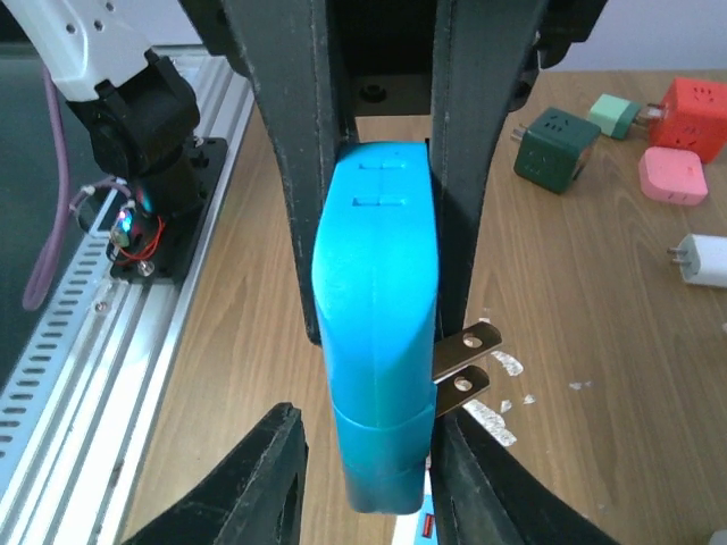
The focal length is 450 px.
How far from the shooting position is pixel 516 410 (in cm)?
33.0

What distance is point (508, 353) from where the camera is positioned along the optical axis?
1.170 ft

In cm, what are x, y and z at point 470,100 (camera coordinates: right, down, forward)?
(1.8, -2.9, 7.5)

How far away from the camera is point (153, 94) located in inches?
13.66

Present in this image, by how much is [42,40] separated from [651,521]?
51.5 cm

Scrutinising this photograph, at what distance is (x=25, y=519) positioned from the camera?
0.987ft

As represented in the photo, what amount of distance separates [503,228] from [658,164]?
18.0 centimetres

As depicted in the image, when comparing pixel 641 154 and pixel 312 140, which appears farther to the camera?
pixel 641 154

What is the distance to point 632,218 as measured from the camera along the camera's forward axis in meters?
0.432

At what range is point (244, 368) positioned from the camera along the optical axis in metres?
0.358

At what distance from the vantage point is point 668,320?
36.7 cm

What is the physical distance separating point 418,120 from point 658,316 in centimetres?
32.8

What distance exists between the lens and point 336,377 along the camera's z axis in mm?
62

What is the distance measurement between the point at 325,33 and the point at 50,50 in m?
0.329

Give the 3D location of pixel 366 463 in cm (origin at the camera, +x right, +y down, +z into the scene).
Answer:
(0.0, 3.2, 7.4)

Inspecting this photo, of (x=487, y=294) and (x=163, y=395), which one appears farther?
(x=487, y=294)

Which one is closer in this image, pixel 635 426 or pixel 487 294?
pixel 635 426

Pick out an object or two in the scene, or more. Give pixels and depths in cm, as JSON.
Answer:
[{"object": "blue socket block", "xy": [377, 284], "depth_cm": 5.6}, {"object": "dark green cube", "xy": [553, 145], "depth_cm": 41.7}]
